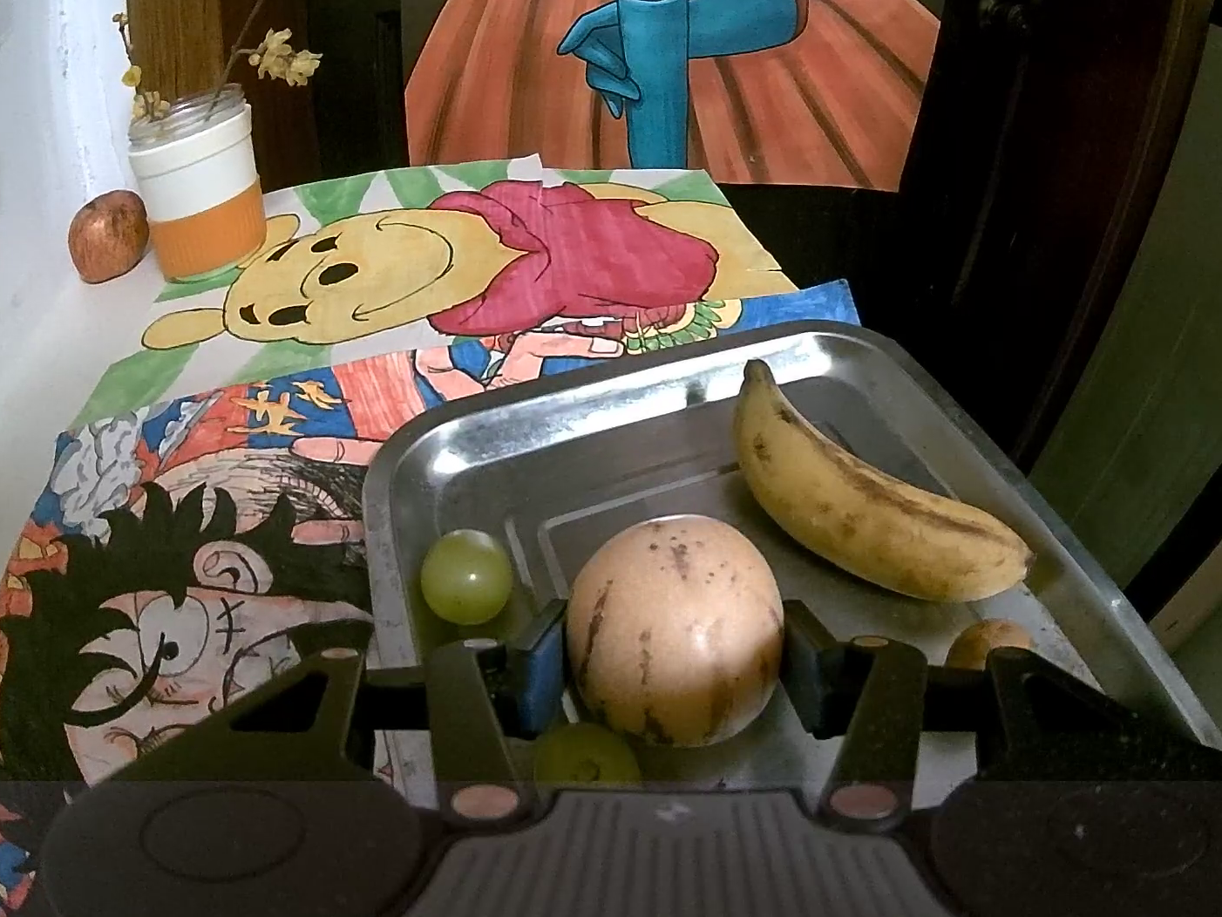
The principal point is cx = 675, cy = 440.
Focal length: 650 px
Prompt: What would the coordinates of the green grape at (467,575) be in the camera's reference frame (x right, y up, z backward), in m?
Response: (-0.055, -0.031, -0.165)

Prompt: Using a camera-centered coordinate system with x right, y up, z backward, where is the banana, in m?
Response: (0.065, -0.022, -0.171)

